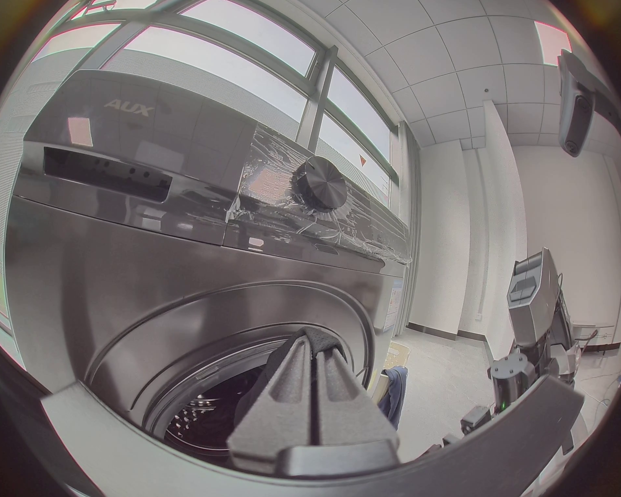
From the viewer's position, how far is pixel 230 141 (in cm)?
11.2

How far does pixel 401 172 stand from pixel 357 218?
7.148ft

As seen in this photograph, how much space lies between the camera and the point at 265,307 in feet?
0.51

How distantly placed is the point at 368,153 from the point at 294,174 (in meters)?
1.88

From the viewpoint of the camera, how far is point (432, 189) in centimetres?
201.8

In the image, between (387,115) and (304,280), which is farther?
(387,115)

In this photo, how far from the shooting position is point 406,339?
1660 mm

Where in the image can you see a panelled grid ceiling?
(453,49)

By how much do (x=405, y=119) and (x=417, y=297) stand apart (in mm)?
2476

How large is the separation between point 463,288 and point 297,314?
234.4cm

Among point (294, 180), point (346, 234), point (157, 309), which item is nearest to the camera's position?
point (157, 309)

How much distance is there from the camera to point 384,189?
1900 mm

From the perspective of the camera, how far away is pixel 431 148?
2.06 m

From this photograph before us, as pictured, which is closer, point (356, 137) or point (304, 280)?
point (304, 280)

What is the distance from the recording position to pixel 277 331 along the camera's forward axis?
0.17 meters

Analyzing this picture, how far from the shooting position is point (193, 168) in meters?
0.09

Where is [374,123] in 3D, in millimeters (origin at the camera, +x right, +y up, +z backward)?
(802, 1558, -1741)

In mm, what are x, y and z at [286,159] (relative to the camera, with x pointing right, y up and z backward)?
(-22, 84, -148)
